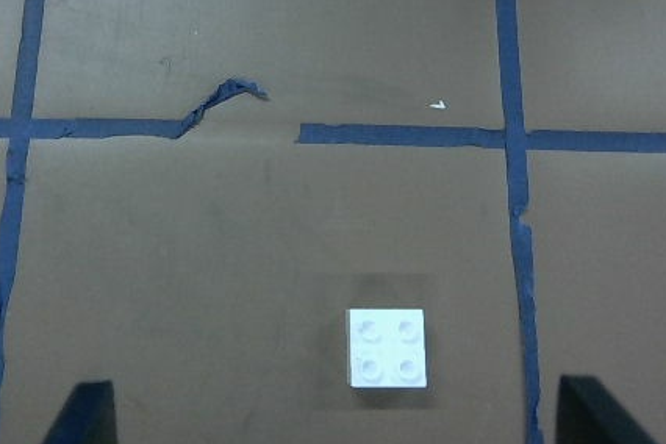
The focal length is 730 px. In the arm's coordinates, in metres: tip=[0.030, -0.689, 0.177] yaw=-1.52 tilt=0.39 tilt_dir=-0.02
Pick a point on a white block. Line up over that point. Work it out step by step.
White block: pixel (385, 336)
Spot straight below the gripper: (297, 368)
Error right in the image ≈ 0.037 m
Error up in the image ≈ 0.013 m
Image right, in the arm's axes = (cos(yaw), sin(yaw)) = (cos(-1.52), sin(-1.52)) = (0.051, -0.999)
Image up, in the arm's axes = (-sin(yaw), cos(yaw)) = (0.999, 0.051)
Move = error right * image right + error up * image up = 0.037 * (0.051, -0.999) + 0.013 * (0.999, 0.051) = (0.015, -0.036) m
Goal = tip + move = (0.030, -0.689) + (0.015, -0.036) = (0.045, -0.725) m
Length of the move = sqrt(0.015^2 + (-0.036)^2) = 0.039 m
Lined up before moving (within 0.02 m)? 0.039 >= 0.02, so no
